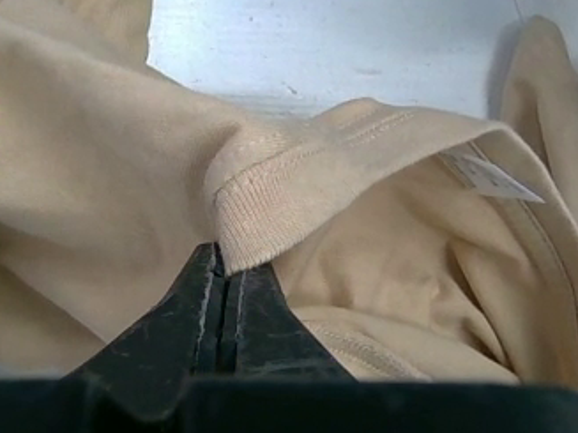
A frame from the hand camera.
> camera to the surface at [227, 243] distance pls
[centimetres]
13.1cm
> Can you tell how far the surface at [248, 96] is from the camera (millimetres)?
282mm
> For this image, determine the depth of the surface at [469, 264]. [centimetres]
26.0cm
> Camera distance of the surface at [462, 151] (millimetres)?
219mm
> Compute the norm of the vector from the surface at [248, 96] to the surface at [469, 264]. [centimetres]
10.9cm
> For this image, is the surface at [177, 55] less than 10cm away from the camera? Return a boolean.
false
